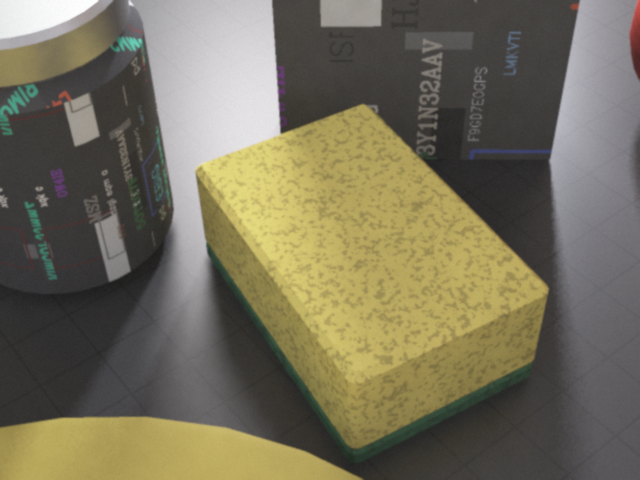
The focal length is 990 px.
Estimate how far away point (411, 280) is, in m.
0.27
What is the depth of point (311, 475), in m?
0.25
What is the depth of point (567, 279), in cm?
31.7
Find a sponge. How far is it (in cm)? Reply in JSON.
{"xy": [369, 278], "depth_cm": 26.7}
